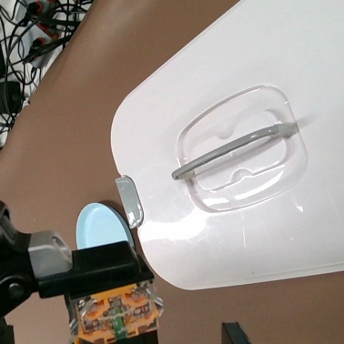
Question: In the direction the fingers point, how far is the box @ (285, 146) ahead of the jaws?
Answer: 138 millimetres.

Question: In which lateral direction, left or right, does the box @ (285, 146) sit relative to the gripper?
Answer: Right.

